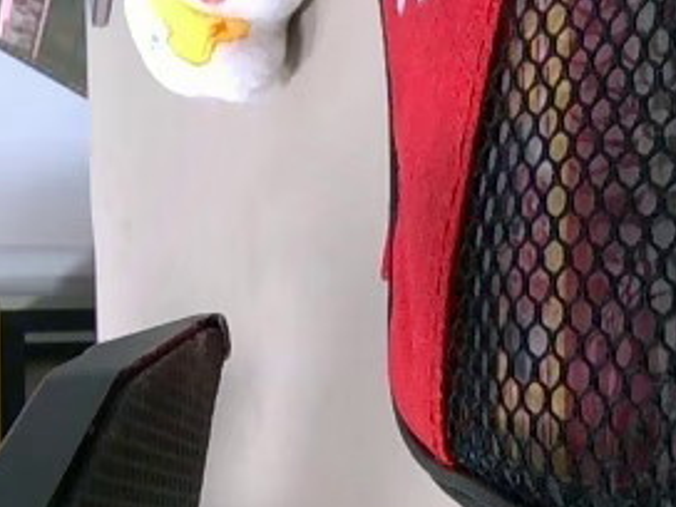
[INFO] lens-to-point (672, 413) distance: 9.6 centimetres
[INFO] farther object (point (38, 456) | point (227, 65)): point (227, 65)
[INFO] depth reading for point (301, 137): 30.5 centimetres
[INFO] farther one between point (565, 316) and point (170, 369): point (565, 316)
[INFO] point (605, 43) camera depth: 11.2 centimetres
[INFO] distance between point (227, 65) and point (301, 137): 3.1 centimetres
